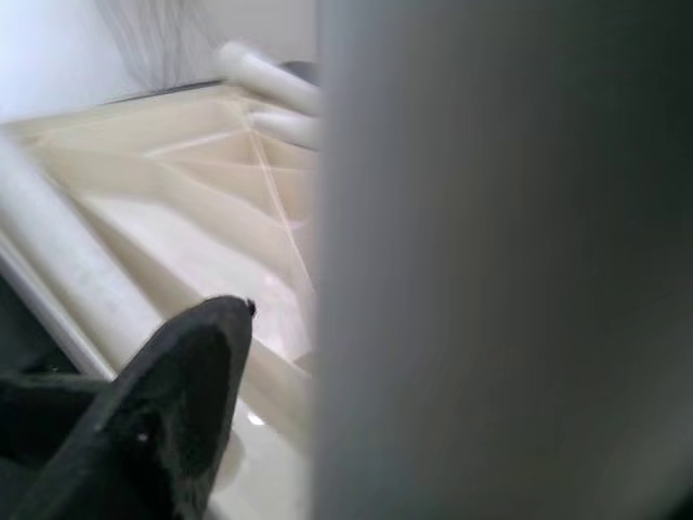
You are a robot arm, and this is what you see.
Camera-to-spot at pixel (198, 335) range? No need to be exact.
8cm.

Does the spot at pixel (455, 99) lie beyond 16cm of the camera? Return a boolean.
False

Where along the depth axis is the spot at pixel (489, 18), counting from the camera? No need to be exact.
11cm.

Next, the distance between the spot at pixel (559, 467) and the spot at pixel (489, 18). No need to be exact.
11cm.

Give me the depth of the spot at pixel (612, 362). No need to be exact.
13cm.

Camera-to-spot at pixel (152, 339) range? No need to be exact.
8cm.

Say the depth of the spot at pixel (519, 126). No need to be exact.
11cm.

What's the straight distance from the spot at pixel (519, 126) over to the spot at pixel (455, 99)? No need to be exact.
2cm.

